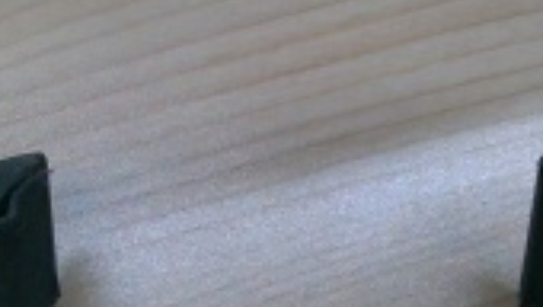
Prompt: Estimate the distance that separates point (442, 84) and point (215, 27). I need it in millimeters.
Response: 43 mm

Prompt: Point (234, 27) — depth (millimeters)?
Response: Its depth is about 131 mm.

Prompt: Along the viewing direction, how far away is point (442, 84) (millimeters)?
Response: Roughly 128 mm.

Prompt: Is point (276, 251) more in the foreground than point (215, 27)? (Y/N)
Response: Y.

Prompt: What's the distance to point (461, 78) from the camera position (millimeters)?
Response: Estimated at 128 mm.

